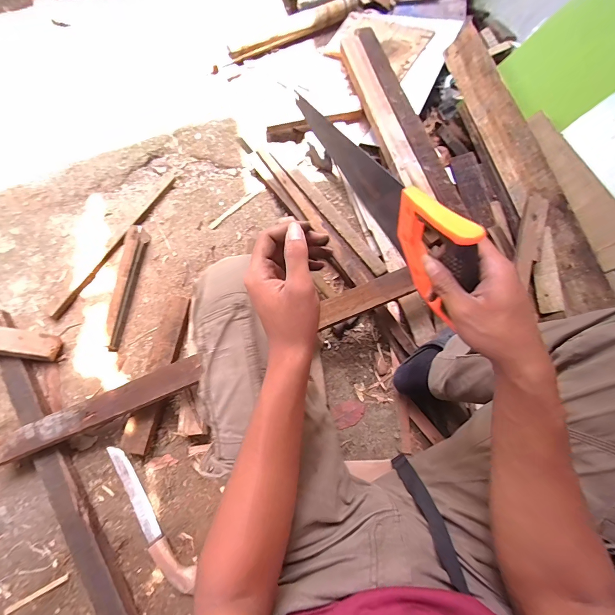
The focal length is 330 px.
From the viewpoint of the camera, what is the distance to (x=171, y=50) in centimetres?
123.7

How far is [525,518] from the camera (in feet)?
0.988

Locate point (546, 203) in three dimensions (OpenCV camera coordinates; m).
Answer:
(0.557, -0.243, 0.763)

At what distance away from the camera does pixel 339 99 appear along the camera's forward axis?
1.062 meters

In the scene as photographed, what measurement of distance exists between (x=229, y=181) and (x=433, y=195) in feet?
2.047

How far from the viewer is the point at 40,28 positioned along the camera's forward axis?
1.285 meters

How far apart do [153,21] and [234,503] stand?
5.755ft

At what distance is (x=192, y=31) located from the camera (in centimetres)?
129.5

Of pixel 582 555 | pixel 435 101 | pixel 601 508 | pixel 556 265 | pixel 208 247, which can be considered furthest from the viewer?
pixel 435 101

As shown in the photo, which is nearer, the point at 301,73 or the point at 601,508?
the point at 601,508

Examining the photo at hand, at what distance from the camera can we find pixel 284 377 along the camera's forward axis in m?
0.304

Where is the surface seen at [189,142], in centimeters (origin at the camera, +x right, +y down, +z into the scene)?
(-40.2, -56.0, 111.0)

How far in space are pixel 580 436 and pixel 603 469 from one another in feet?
0.112

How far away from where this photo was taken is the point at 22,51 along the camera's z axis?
1.243 meters

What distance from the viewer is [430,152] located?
88.7 cm

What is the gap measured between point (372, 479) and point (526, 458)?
27.6cm

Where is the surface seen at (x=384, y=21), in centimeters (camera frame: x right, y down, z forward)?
(26.7, -99.3, 113.4)

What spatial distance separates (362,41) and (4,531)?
1.637m

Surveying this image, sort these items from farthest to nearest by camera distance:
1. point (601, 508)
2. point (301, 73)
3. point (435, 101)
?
1. point (301, 73)
2. point (435, 101)
3. point (601, 508)

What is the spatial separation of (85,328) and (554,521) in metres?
1.012

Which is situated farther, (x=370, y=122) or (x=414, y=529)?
(x=370, y=122)

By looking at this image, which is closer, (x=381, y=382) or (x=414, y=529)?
(x=414, y=529)

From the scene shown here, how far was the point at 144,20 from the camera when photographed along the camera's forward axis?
131.0 centimetres
